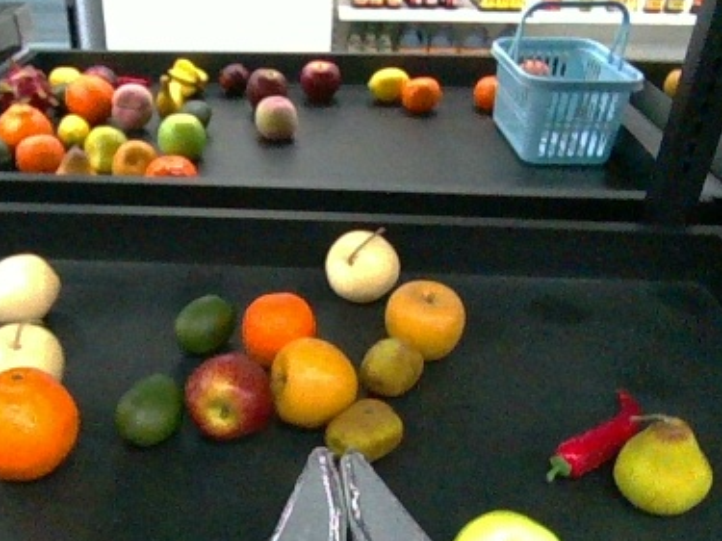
Give an estimate of the distance between point (241, 164) and point (667, 226). (in metres) Tell me briefly.
Answer: Straight line: 0.7 m.
From this vantage point, how far off is point (351, 445)? (in metres) Tell me briefly.
Answer: Point (351, 445) sits about 0.7 m away.
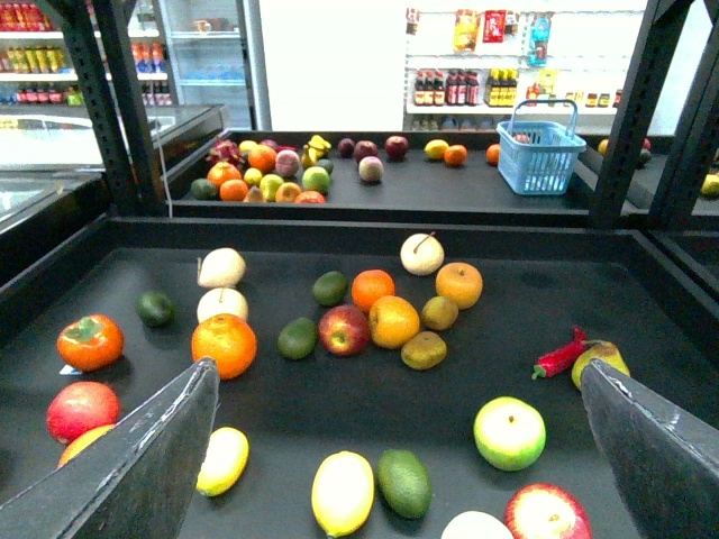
Give an estimate of the distance between point (239, 310) and point (609, 230). (in metres) Tell me briefly.
Answer: Straight line: 0.8 m.
From this vantage point, how far off is point (358, 139)? (in metres) Tell me briefly.
Answer: Point (358, 139) sits about 1.8 m away.
